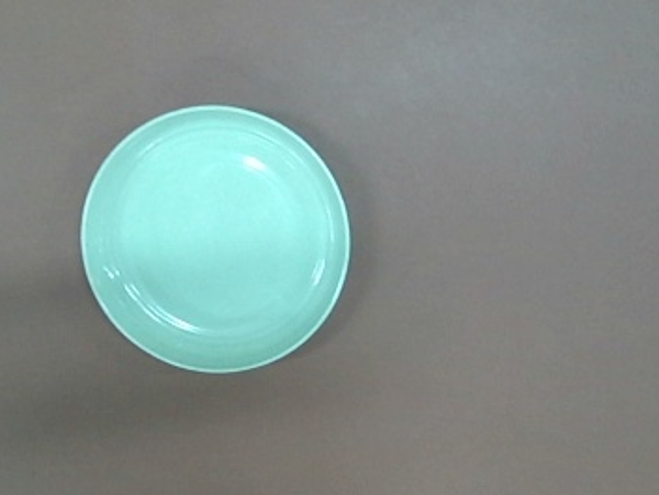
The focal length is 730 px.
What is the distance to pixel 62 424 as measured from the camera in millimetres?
580

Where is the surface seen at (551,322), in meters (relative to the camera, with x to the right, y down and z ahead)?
(0.176, 0.059, 0.569)

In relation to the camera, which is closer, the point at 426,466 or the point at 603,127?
the point at 603,127

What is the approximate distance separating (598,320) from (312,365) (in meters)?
0.229

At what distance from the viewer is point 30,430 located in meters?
0.581

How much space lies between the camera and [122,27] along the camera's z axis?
54.0cm

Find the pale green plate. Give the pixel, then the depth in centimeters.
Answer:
[215, 238], 55.7 centimeters

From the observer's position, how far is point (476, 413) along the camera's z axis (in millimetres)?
578

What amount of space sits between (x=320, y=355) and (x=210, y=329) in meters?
0.089

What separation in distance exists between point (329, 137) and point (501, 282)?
0.174 metres

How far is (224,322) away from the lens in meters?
0.564

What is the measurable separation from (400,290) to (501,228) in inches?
3.58

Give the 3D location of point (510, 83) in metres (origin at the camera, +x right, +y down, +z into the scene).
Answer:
(0.135, -0.122, 0.545)

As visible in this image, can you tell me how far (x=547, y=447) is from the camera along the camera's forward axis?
22.93 inches

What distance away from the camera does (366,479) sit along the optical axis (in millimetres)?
586

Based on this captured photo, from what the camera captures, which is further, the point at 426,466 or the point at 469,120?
the point at 426,466

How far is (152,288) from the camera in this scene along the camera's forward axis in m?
0.560

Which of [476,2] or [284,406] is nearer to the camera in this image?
[476,2]
